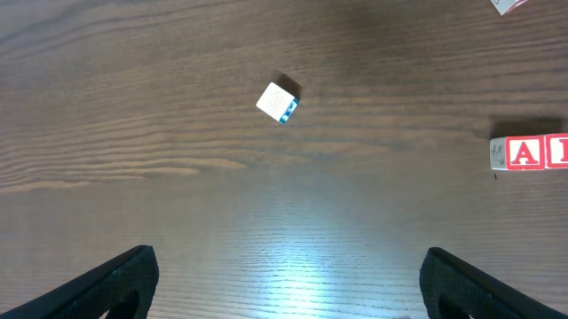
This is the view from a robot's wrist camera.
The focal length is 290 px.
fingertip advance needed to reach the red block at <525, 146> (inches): 6.2
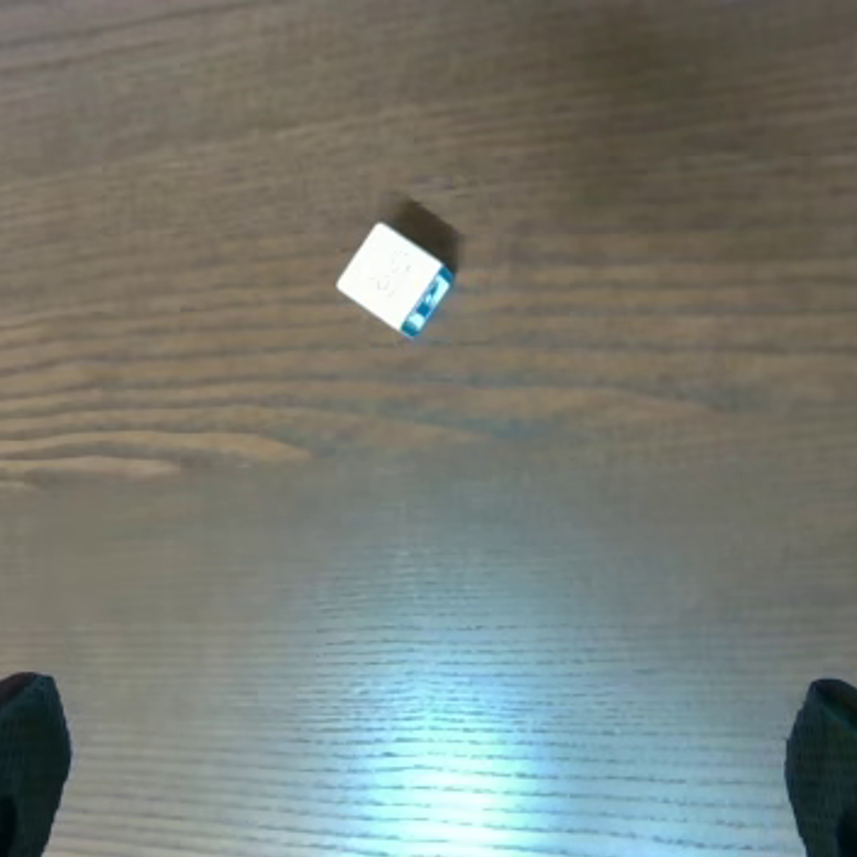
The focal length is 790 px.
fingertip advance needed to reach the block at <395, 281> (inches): 8.7
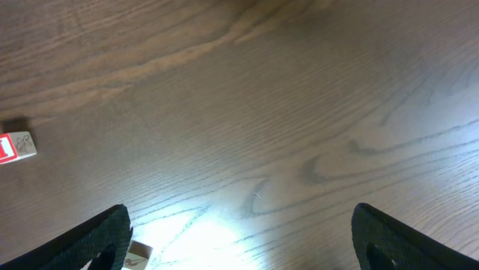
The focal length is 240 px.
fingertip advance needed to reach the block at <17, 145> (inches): 6.6
